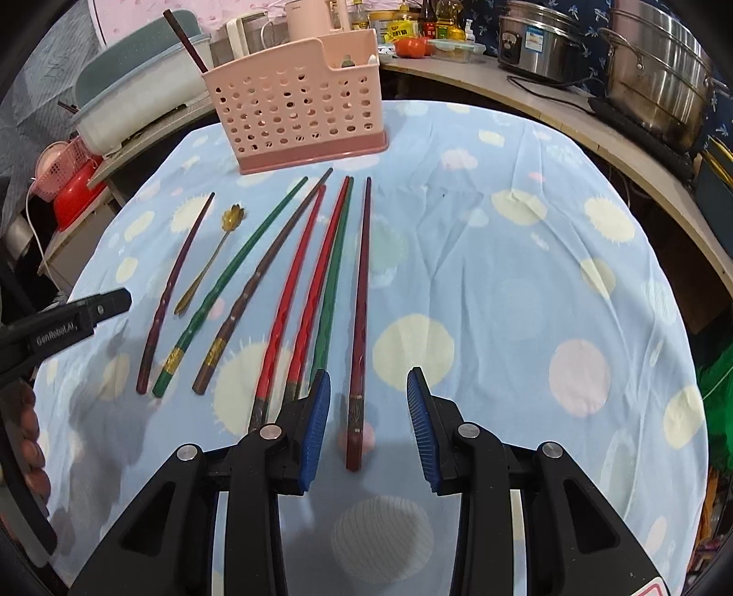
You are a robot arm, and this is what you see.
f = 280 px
What is the distance between the camera and the spot at pixel (447, 183)?
0.238 meters
What is the distance between the camera and the cloth at pixel (549, 274)?
0.169 meters
What is the distance between the camera and the spot at pixel (163, 182)?
0.329 meters
What is the distance between the camera and the spot at pixel (572, 311)?
0.153 meters
What is the distance between the camera and the spot at pixel (511, 317)?
0.159 meters
What is the distance between the camera and the spot at pixel (289, 319)?
0.177 meters
What's the z-distance of the spot at pixel (363, 267) from the camera?
0.192 meters
How far is the spot at pixel (164, 393) from me, looking through this camera?
0.153 meters
